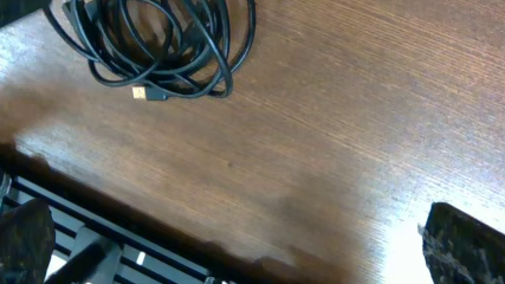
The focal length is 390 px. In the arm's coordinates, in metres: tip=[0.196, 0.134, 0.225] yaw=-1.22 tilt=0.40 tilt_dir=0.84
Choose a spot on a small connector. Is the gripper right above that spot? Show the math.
Small connector: at (144, 94)
Going straight down, the gripper lands at: (296, 109)
Gap right in the image ≈ -0.137 m
Gap up in the image ≈ 0.011 m
Image right, in the arm's axes = (cos(yaw), sin(yaw)) = (cos(-1.22), sin(-1.22)) = (0.344, -0.939)
Image up, in the arm's axes = (-sin(yaw), cos(yaw)) = (0.939, 0.344)
Move = gap right × image right + gap up × image up = -0.137 × (0.344, -0.939) + 0.011 × (0.939, 0.344) = (-0.037, 0.132) m
New position = tip + move = (0.196, 0.134) + (-0.037, 0.132) = (0.159, 0.266) m
Distance to move = √((-0.037)² + 0.132²) = 0.137 m
Lined up (within 0.02 m)? 0.137 ≥ 0.02, so no
